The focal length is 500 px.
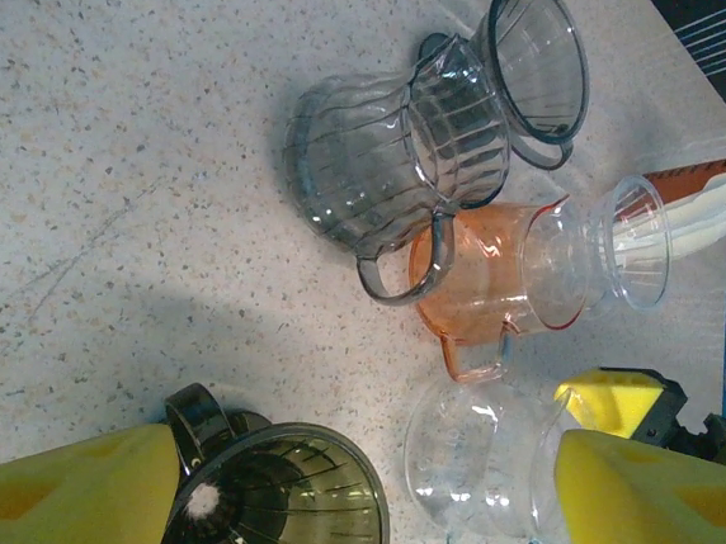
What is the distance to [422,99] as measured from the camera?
0.290m

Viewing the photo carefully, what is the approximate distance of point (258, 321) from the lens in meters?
0.271

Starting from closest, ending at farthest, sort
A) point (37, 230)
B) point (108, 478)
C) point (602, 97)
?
point (108, 478)
point (37, 230)
point (602, 97)

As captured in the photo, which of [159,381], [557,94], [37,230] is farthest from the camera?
[557,94]

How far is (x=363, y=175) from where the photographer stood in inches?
9.69

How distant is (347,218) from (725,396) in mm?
698

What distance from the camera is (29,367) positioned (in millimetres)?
206

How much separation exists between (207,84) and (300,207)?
0.081 meters

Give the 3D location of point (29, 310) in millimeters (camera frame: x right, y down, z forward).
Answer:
(-142, 16, 207)

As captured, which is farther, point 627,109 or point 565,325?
point 627,109

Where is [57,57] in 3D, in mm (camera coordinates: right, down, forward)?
(-138, -97, 219)

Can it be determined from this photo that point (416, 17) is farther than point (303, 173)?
Yes

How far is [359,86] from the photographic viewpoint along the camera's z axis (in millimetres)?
253

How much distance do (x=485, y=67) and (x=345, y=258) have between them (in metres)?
0.139

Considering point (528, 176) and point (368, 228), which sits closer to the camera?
point (368, 228)

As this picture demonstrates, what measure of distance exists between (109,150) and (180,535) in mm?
186

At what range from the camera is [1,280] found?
0.202m

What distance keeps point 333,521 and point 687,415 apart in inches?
22.58

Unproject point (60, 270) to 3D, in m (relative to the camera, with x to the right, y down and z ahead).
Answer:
(-0.134, -0.001, 0.215)

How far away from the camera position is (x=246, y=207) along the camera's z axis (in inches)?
10.66

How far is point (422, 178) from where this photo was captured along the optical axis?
0.227 meters

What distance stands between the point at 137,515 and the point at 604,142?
0.559m

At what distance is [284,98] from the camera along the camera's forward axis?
0.950ft
